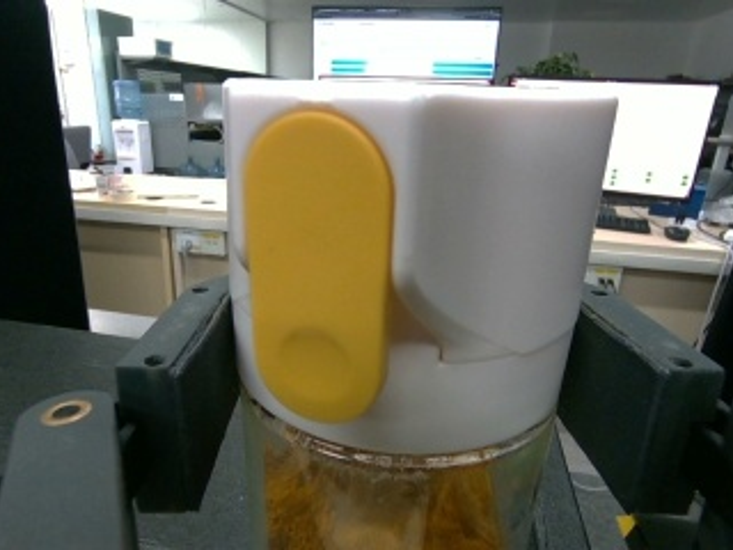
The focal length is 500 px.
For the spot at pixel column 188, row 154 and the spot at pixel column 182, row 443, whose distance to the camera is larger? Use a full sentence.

Looking at the spot at pixel column 188, row 154 and the spot at pixel column 182, row 443, the one further back is the spot at pixel column 188, row 154.

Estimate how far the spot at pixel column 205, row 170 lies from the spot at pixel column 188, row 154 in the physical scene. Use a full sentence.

A straight line from the spot at pixel column 188, row 154 to the spot at pixel column 205, row 170 would be 0.6 ft long.

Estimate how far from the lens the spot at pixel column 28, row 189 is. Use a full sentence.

The z-distance from the camera to the spot at pixel column 28, row 189 is 4.1 ft.

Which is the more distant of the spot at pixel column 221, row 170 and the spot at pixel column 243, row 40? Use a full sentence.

Between the spot at pixel column 243, row 40 and the spot at pixel column 221, row 170, the one that lies farther from the camera is the spot at pixel column 243, row 40.

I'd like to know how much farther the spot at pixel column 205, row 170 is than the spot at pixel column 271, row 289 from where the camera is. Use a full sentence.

The additional distance from the camera to the spot at pixel column 205, row 170, beyond the spot at pixel column 271, row 289, is 14.0 ft.

